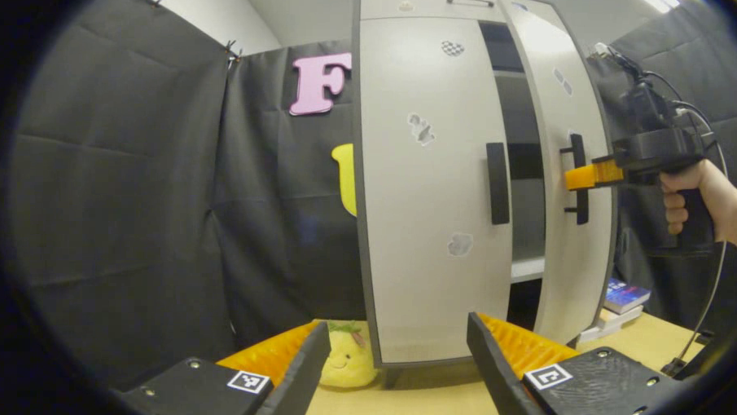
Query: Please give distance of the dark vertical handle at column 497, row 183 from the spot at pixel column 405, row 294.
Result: 281 mm
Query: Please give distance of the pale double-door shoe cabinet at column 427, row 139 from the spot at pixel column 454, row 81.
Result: 144 mm
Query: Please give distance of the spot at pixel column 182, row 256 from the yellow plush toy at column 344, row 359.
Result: 683 mm
